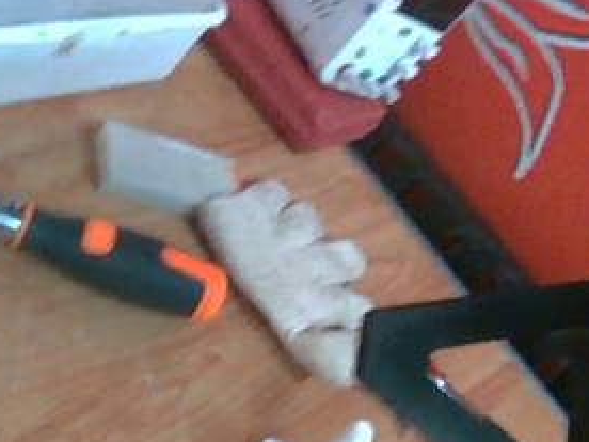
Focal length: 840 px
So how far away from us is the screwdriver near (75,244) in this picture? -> 427 mm
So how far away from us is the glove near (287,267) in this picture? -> 531 mm
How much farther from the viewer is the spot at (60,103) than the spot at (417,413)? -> 370 mm
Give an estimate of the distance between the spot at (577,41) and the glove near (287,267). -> 319 mm
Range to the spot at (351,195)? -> 666 mm
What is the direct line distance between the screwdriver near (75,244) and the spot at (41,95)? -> 131 mm
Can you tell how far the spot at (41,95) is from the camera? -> 511 mm
